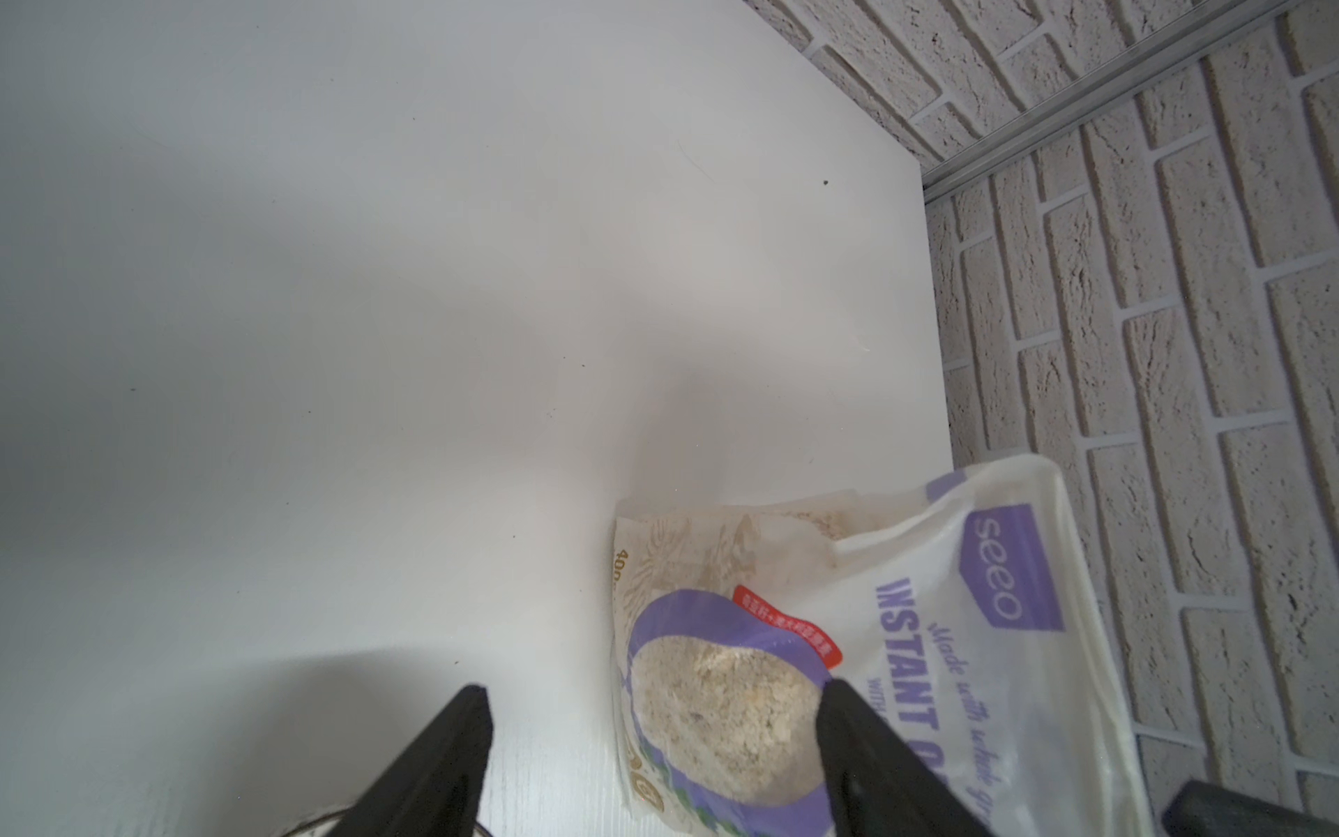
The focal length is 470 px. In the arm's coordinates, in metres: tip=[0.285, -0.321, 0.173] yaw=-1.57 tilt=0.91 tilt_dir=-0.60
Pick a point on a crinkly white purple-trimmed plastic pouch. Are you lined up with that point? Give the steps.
Crinkly white purple-trimmed plastic pouch: pixel (923, 594)
Where the gripper would land if lowered straight down: (462, 613)
Gap right in the image: about 0.100 m
Gap up in the image: about 0.013 m
Image right, in the arm's axes = (cos(yaw), sin(yaw)) = (cos(-1.57), sin(-1.57)) = (0.001, -1.000)
Image up, in the arm's axes = (-sin(yaw), cos(yaw)) = (1.000, 0.001)
Move = gap right * image right + gap up * image up = 0.100 * (0.001, -1.000) + 0.013 * (1.000, 0.001) = (0.013, -0.100) m
Goal = tip + move = (0.285, -0.321) + (0.013, -0.100) = (0.298, -0.421) m
Distance to move = sqrt(0.013^2 + (-0.100)^2) = 0.101 m
Lined up (within 0.02 m)? 0.101 >= 0.02, so no
